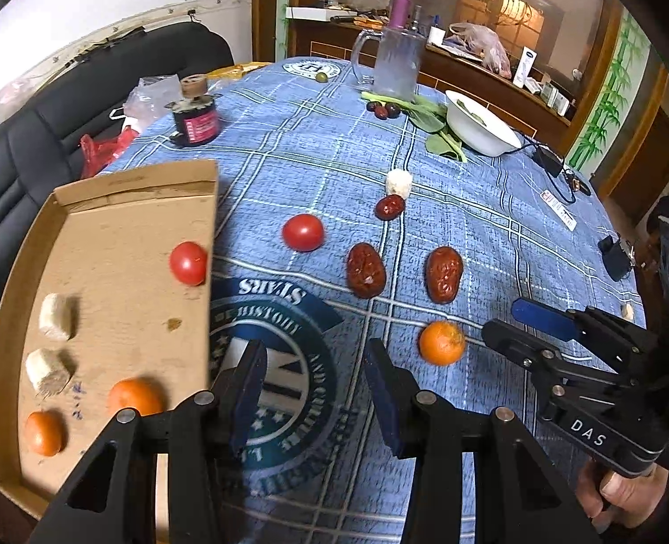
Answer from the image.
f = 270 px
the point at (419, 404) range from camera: 7.4 centimeters
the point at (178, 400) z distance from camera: 13.7 centimeters
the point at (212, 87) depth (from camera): 75.2 centimeters
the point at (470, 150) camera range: 37.3 centimeters
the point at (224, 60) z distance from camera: 94.1 centimeters
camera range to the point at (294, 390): 16.1 centimeters
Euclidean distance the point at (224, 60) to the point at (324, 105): 106.4 centimeters
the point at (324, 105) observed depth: 37.4 centimeters
